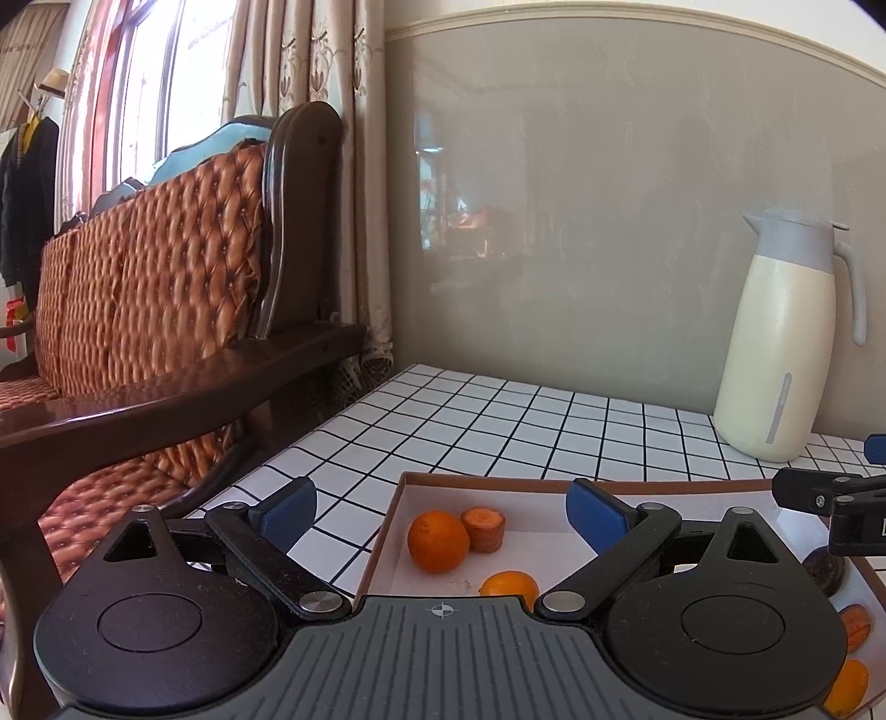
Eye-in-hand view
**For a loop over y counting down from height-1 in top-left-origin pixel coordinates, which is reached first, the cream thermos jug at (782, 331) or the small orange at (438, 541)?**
The small orange.

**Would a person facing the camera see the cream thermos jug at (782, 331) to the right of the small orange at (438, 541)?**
No.

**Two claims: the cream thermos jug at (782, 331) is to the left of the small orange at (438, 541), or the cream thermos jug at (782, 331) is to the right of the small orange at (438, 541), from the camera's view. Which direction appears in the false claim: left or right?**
Left.

